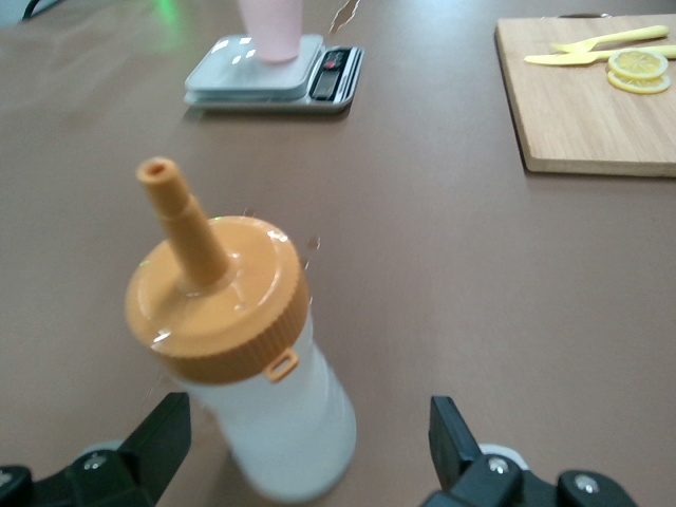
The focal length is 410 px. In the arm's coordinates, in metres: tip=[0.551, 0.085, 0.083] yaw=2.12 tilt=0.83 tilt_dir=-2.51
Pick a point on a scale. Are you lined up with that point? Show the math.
Scale: pixel (271, 74)
Going straight down, the gripper lands at: (313, 403)
Error right in the picture ≈ -0.069 m
Error up in the picture ≈ 0.415 m
Picture right, in the arm's axes = (cos(yaw), sin(yaw)) = (cos(2.12), sin(2.12)) = (-0.522, 0.853)
Picture up, in the arm's axes = (-sin(yaw), cos(yaw)) = (-0.853, -0.522)
Move = error right × picture right + error up × picture up = -0.069 × (-0.522, 0.853) + 0.415 × (-0.853, -0.522) = (-0.318, -0.275) m
Goal = tip + move = (0.551, 0.085) + (-0.318, -0.275) = (0.233, -0.190) m
Length of the move = √((-0.318)² + (-0.275)²) = 0.420 m
Lined up (within 0.02 m)? 0.420 ≥ 0.02, so no
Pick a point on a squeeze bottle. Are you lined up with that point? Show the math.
Squeeze bottle: pixel (248, 358)
Going straight down, the gripper lands at: (313, 403)
Error right in the picture ≈ -0.011 m
Error up in the picture ≈ -0.008 m (measured parallel to the ground, though from here the point appears above the landing spot)
Picture right, in the arm's axes = (cos(yaw), sin(yaw)) = (cos(2.12), sin(2.12)) = (-0.522, 0.853)
Picture up, in the arm's axes = (-sin(yaw), cos(yaw)) = (-0.853, -0.522)
Move = error right × picture right + error up × picture up = -0.011 × (-0.522, 0.853) + (-0.008) × (-0.853, -0.522) = (0.013, -0.005) m
Goal = tip + move = (0.551, 0.085) + (0.013, -0.005) = (0.564, 0.080) m
Length of the move = √(0.013² + (-0.005)²) = 0.014 m
Lined up (within 0.02 m)? 0.014 < 0.02, so yes
